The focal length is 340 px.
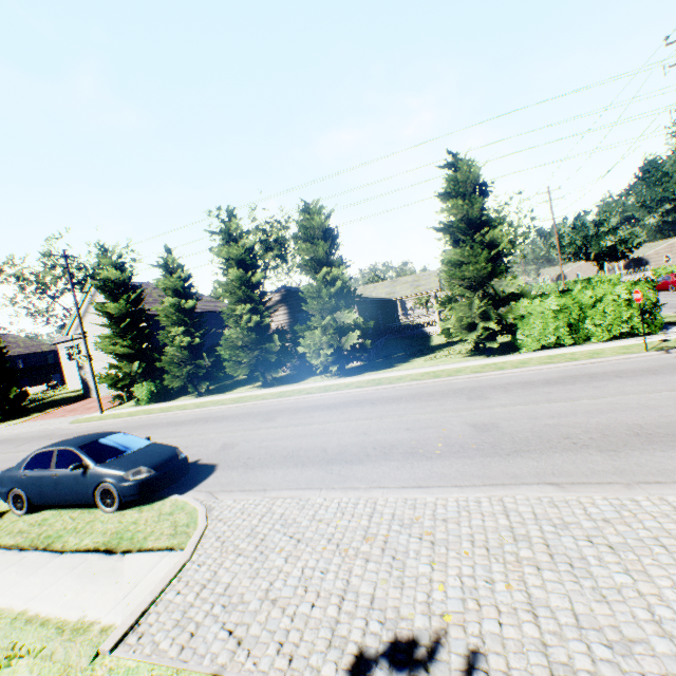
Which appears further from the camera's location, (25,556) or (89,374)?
(89,374)

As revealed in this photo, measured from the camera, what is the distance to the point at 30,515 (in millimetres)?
8508

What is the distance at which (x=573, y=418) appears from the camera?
26.7 feet

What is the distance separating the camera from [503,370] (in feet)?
45.8

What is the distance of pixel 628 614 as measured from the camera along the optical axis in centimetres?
332

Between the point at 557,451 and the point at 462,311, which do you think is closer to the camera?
the point at 557,451

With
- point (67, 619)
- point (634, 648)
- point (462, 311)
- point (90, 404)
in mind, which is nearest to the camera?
point (634, 648)

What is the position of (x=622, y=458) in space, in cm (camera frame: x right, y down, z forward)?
(508, 216, 604)

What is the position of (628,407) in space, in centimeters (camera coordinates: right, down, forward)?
(704, 167, 817)

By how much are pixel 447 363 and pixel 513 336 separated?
3583mm

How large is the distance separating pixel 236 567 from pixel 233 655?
1.42 metres

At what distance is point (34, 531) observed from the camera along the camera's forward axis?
757cm

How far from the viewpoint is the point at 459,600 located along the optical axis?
151 inches

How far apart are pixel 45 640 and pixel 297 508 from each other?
3730 millimetres

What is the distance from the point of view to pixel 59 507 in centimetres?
868

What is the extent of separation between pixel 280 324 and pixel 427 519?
2182 centimetres

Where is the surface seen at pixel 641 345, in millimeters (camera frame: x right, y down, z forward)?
(12094, 315, 13461)

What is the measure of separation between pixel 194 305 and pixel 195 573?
21.1 meters

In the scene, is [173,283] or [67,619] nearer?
[67,619]

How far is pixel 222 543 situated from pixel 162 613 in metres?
1.33

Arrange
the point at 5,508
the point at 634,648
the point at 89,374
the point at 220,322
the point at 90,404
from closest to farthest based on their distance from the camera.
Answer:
the point at 634,648, the point at 5,508, the point at 90,404, the point at 89,374, the point at 220,322

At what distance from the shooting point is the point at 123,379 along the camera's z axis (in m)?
24.9

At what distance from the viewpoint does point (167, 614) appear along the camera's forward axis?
14.8 feet
